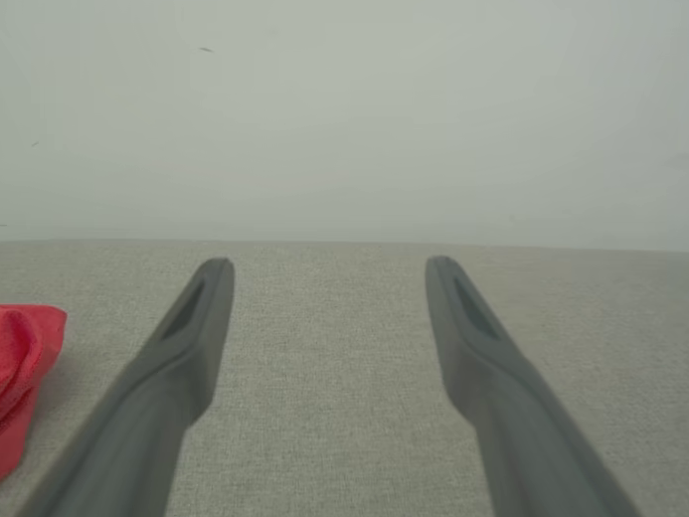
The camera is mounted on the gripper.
Estimate depth: pixel <522, 402>. A rough figure will do.

0.07 meters

Is pixel <437, 50> at a shallower depth than pixel <412, 430>? Return a boolean.

false

Checking: how far is pixel <134, 245> from pixel <683, 112>? A rough figure will do.

0.69 meters

From the camera, how far is pixel <134, 245>? A rough figure will do.

0.46 meters

What is the distance between the camera and pixel <82, 155>? A rough figure will do.

0.58 meters

What's the as-the-crow-flies distance from pixel <522, 402> to pixel <437, 50>? A rough figure will do.

0.56 meters

